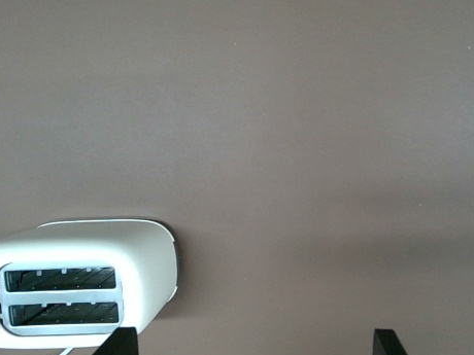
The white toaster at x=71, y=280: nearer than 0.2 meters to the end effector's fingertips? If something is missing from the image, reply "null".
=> no
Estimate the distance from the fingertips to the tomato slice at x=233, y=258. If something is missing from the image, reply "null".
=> null
